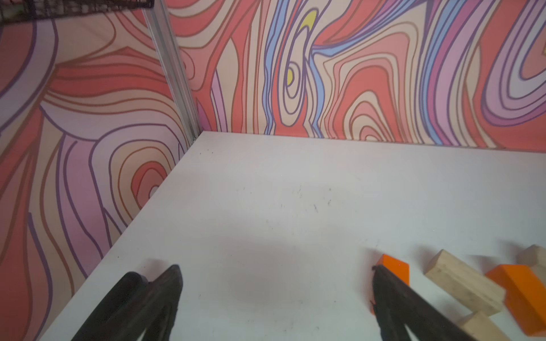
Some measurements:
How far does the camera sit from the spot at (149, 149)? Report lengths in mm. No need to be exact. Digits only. 410
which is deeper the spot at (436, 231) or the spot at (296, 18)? spot at (296, 18)
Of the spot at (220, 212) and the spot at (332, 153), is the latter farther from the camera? yes
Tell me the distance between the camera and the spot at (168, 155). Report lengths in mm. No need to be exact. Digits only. 467
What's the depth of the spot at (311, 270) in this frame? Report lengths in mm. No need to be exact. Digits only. 257
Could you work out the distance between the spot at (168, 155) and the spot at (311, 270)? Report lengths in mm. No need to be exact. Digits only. 405
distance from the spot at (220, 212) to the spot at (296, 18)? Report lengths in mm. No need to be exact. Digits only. 376
